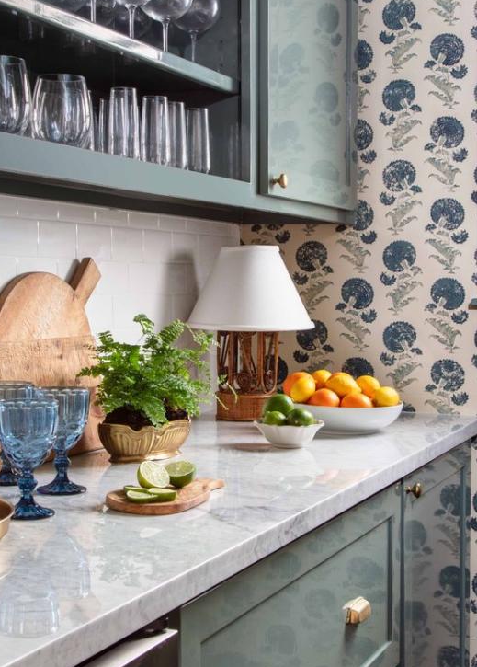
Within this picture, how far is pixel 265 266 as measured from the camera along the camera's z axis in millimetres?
2841

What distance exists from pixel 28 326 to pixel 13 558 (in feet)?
2.76

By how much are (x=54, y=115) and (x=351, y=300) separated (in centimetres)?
155

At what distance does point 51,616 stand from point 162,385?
98cm

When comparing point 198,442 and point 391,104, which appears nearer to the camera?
point 198,442

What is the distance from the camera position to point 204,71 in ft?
7.65

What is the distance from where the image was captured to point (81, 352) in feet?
7.64

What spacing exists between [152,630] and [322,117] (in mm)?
1829

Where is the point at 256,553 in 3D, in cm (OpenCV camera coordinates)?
(3, 31, 160)

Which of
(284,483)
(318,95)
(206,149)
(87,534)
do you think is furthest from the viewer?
(318,95)

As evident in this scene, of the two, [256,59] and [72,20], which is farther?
[256,59]

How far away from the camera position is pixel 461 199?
312 cm

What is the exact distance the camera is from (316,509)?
1821mm

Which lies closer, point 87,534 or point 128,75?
point 87,534

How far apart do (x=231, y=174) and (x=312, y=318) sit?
2.99 feet

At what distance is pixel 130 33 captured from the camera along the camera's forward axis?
2138 mm

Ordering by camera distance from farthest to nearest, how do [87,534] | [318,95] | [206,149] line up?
1. [318,95]
2. [206,149]
3. [87,534]

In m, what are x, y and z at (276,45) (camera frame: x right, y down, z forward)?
(0.09, -0.67, 2.55)

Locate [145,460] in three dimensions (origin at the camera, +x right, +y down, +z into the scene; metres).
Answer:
(-0.18, 0.24, 2.09)

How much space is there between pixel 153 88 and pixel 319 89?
63 centimetres

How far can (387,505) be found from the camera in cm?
229

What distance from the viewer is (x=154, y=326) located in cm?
281

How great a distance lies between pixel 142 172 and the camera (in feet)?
6.68
